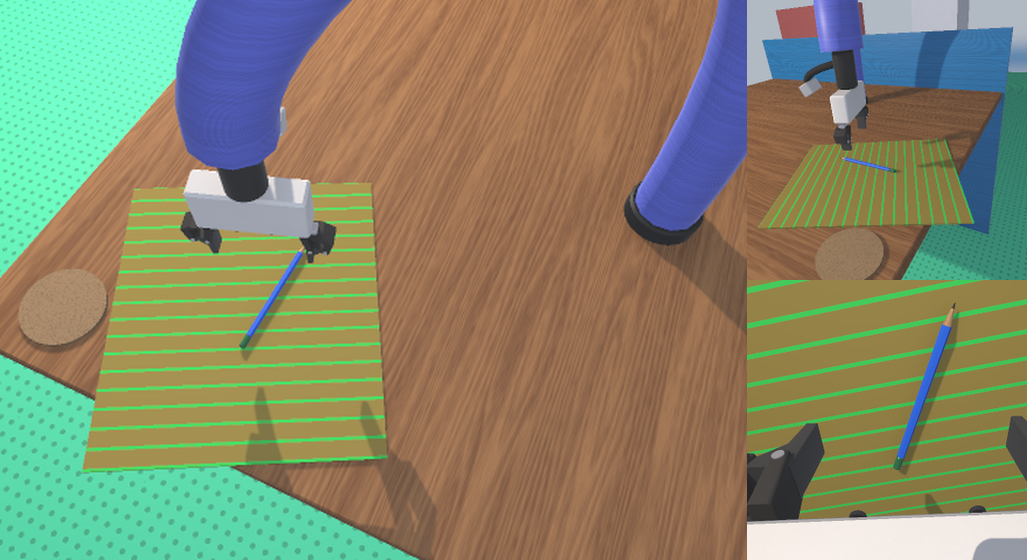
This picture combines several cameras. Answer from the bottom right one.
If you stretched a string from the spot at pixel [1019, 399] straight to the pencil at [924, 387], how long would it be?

81 mm

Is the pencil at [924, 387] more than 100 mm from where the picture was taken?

yes

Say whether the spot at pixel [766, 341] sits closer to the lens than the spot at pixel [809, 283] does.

no

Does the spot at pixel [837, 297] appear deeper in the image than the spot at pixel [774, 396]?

no

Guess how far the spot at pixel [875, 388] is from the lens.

186 mm

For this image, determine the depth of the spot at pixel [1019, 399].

180 mm

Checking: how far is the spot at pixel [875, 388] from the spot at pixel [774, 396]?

80 mm

